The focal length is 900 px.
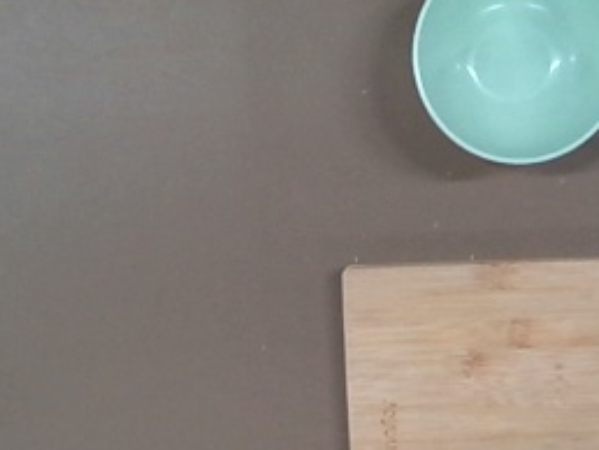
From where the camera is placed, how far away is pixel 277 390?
1.930 feet

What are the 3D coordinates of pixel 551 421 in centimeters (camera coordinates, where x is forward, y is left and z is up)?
(55.3, -16.1, -12.5)

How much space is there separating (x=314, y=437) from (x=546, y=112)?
0.255 meters

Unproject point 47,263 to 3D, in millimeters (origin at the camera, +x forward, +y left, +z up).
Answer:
(601, 160, -26)

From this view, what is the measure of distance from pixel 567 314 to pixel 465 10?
0.637 feet

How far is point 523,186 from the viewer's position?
0.556 meters

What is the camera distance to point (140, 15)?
1.899ft

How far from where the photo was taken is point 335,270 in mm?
577

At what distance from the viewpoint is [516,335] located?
55.1 cm

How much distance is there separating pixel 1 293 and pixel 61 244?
5.3 cm

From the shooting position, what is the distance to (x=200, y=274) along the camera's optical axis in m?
0.588

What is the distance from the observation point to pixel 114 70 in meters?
0.584

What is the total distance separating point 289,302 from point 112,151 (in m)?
0.146

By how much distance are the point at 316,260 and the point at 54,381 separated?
0.632 ft

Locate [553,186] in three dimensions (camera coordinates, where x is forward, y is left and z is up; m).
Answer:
(0.554, -0.160, 0.024)

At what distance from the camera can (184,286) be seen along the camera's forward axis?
59.1 centimetres

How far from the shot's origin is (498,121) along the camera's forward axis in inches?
21.15

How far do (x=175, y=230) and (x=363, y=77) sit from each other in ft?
0.503
